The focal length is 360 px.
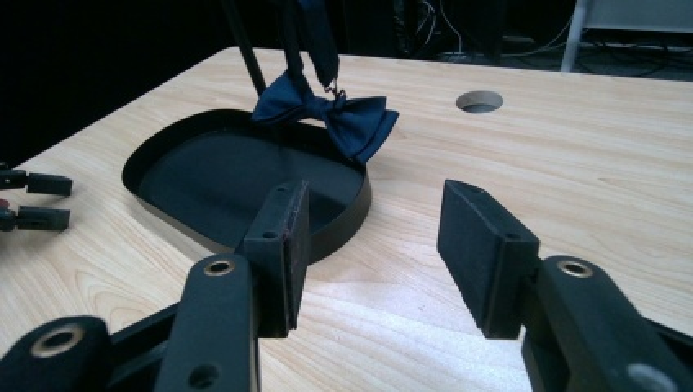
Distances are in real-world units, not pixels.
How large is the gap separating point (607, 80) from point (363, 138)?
29.9cm

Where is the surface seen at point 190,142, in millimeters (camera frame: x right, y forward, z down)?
(-198, 452, -69)

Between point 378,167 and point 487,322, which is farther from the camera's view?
point 378,167

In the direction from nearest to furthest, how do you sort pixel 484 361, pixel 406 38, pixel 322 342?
1. pixel 484 361
2. pixel 322 342
3. pixel 406 38

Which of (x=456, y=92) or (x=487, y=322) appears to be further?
(x=456, y=92)

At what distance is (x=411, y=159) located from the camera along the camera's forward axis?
342 mm

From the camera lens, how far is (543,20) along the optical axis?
1.734 meters

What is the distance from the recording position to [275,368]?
0.722 feet

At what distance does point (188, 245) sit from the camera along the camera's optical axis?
0.316 metres

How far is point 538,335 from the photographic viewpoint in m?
0.070

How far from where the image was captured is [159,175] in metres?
0.412

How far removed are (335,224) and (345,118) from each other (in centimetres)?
7.9

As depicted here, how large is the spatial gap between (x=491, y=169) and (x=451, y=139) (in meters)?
0.058

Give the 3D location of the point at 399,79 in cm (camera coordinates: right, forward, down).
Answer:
(7.2, 46.8, -15.6)

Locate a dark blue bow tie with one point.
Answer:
[330, 115]

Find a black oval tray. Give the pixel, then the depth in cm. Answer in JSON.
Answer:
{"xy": [344, 221], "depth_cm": 26.8}

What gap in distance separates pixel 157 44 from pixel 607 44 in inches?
74.34

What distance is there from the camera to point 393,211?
297 mm

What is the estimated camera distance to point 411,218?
28.8 cm
